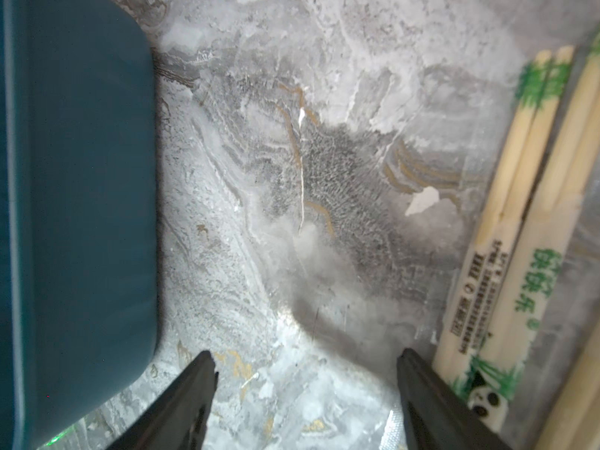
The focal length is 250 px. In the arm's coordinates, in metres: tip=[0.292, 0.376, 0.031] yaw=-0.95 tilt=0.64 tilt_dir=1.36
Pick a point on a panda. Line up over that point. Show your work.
Panda: at (486, 402)
Spot straight below the gripper: (328, 345)
Offset right in the picture ≈ 0.057 m
Offset up in the picture ≈ -0.003 m
Picture right, in the arm's axes = (cos(yaw), sin(yaw)) = (cos(-0.95), sin(-0.95)) = (0.582, -0.813)
Picture up, in the arm's axes = (-sin(yaw), cos(yaw)) = (0.813, 0.582)
Move = offset right × picture right + offset up × picture up = 0.057 × (0.582, -0.813) + (-0.003) × (0.813, 0.582) = (0.031, -0.048) m
New position = tip + move = (0.292, 0.376) + (0.031, -0.048) = (0.323, 0.328) m
Length of the move = √(0.031² + (-0.048)²) = 0.057 m
Lined up before the move (within 0.02 m)? 0.057 ≥ 0.02, so no
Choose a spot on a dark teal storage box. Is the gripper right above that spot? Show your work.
Dark teal storage box: at (59, 125)
Spot straight below the gripper: (328, 345)
Offset right in the picture ≈ -0.093 m
Offset up in the picture ≈ 0.086 m
Picture right, in the arm's axes = (cos(yaw), sin(yaw)) = (cos(-0.95), sin(-0.95)) = (0.582, -0.813)
Picture up, in the arm's axes = (-sin(yaw), cos(yaw)) = (0.813, 0.582)
Move = offset right × picture right + offset up × picture up = -0.093 × (0.582, -0.813) + 0.086 × (0.813, 0.582) = (0.016, 0.126) m
New position = tip + move = (0.292, 0.376) + (0.016, 0.126) = (0.308, 0.502) m
Length of the move = √(0.016² + 0.126²) = 0.127 m
Lined up (within 0.02 m)? 0.127 ≥ 0.02, so no
